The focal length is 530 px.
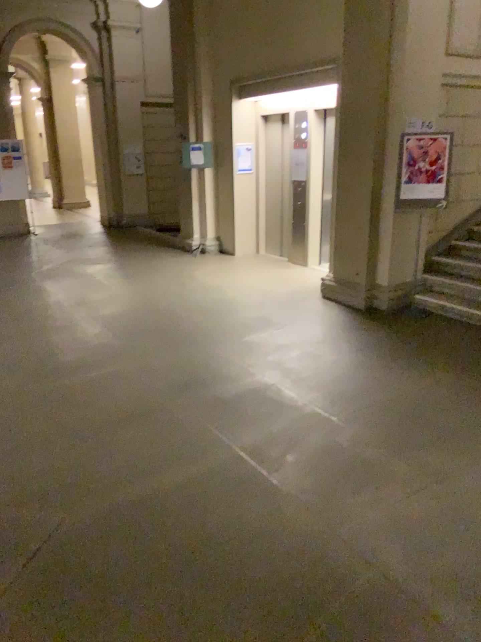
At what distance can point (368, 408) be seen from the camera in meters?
3.64

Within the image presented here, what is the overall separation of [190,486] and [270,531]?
54 cm

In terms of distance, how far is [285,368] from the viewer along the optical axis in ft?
14.2

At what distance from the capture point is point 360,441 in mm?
3246

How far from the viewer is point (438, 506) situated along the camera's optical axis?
8.66 ft

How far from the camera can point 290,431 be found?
133 inches

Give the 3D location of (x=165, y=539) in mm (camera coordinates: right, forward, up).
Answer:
(-341, 2445, -1037)

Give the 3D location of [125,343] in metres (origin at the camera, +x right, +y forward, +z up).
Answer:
(-1.06, 4.91, -0.27)

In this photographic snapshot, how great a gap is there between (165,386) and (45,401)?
2.85 ft

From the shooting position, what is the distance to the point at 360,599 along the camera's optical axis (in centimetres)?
211

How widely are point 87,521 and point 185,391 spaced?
1489 millimetres

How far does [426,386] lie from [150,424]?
6.74 ft

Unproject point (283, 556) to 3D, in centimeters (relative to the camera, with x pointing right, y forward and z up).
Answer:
(19, 232, -106)

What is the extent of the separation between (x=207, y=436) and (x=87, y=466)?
739 mm

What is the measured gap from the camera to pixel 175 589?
2.17m

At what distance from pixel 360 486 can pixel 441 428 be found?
88 cm

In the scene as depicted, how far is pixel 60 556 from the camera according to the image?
2348 mm

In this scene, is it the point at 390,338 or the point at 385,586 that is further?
the point at 390,338

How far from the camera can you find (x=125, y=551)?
7.79 feet
